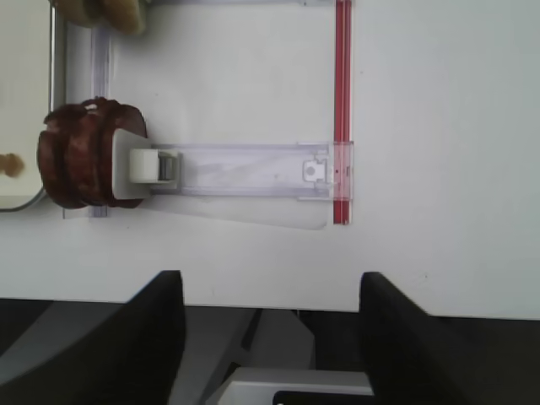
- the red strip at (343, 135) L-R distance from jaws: Right 0.048 meters
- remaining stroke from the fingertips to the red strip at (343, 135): 0.163 meters
